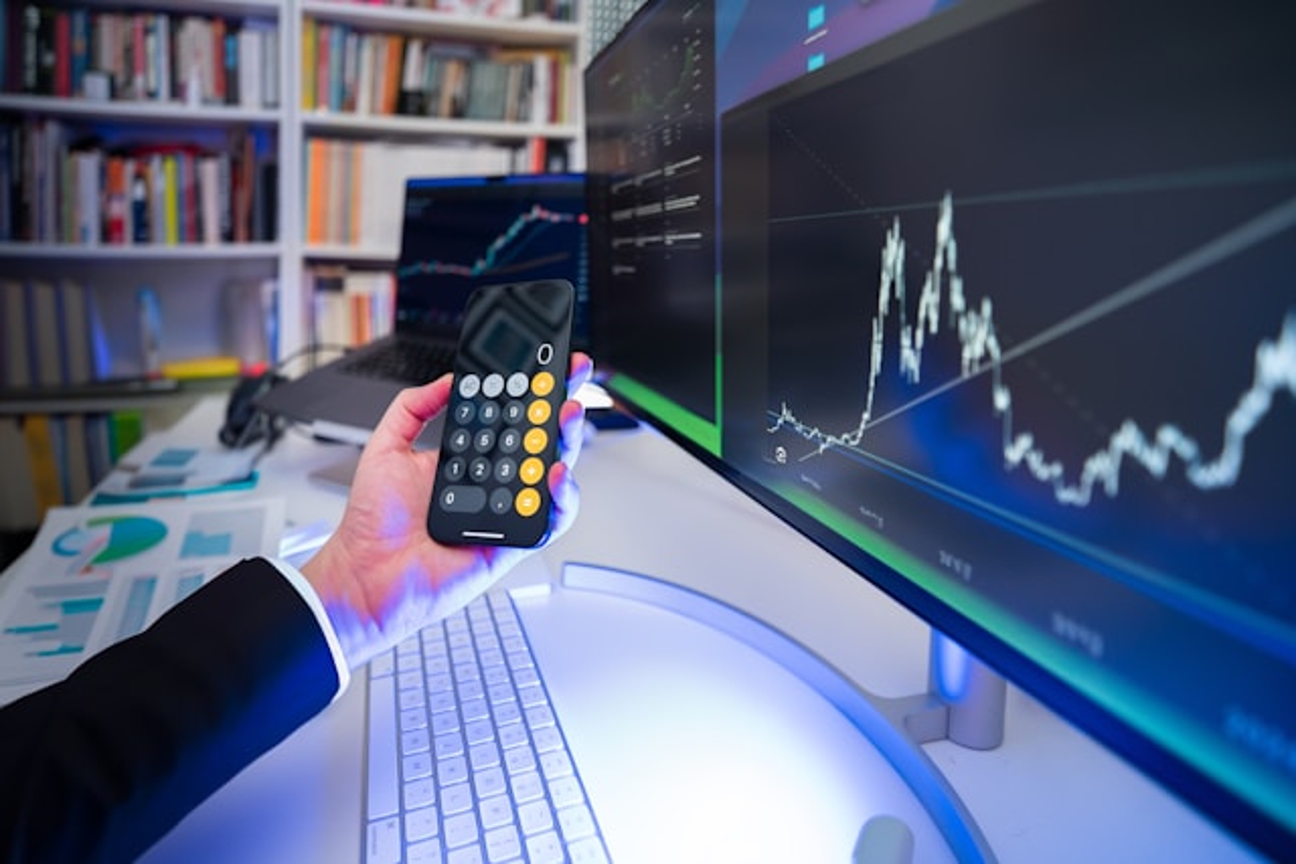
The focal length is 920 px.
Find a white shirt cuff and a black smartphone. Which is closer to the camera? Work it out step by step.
White shirt cuff: at (320, 620), depth ≈ 41.0 cm
Black smartphone: at (503, 415), depth ≈ 50.0 cm
Comparison: 41.0 < 50.0
Closer: white shirt cuff
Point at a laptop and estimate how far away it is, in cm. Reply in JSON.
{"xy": [444, 284], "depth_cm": 95.9}
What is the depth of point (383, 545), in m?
0.473
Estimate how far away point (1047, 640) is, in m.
0.301
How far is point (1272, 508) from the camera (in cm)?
24.2
